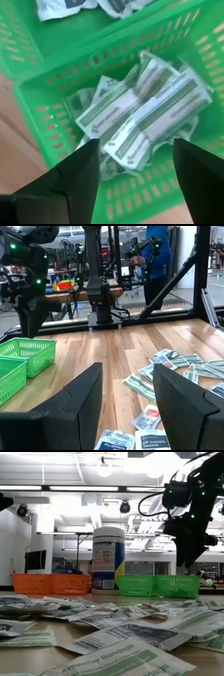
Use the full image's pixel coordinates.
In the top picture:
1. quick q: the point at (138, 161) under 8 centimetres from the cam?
no
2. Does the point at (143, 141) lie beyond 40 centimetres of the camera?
no
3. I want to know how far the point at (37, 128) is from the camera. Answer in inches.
5.3 inches
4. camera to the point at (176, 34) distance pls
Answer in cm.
16.7 centimetres
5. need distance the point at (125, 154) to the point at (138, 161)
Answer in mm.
12 millimetres
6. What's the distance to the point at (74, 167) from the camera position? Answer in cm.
7.4 centimetres
